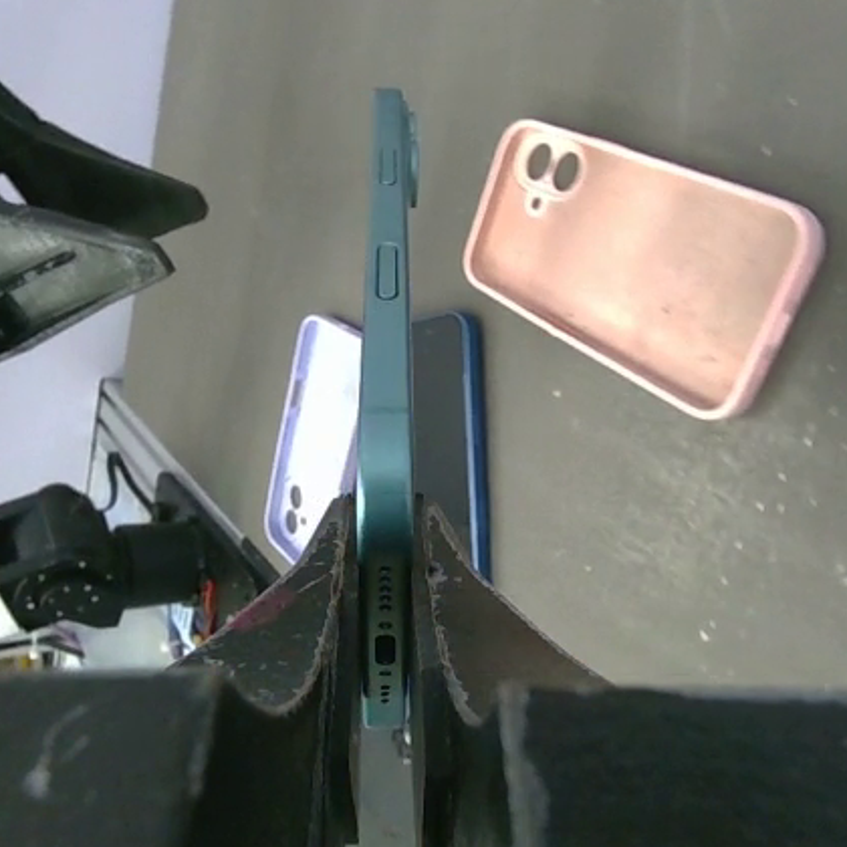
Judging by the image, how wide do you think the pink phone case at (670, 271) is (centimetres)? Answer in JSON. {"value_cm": 7.5}
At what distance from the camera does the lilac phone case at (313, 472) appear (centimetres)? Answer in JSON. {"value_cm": 48.3}
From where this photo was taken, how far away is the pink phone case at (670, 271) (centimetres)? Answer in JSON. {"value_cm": 28.8}
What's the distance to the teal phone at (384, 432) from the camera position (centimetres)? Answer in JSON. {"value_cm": 11.1}
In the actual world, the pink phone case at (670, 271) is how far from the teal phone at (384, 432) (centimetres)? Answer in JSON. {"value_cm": 20.9}
